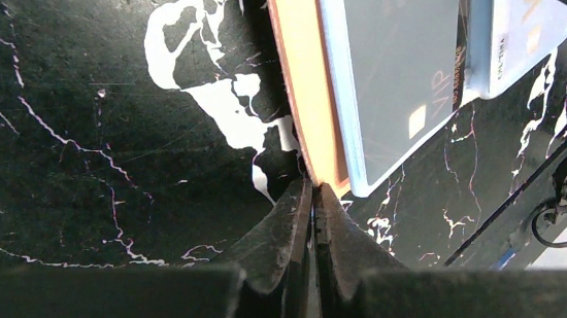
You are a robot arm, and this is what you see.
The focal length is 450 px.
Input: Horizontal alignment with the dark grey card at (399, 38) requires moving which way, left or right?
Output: Right for the dark grey card at (399, 38).
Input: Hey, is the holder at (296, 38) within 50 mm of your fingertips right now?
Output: no
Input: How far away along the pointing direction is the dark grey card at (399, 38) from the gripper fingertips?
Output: 1.9 cm in the pointing direction.
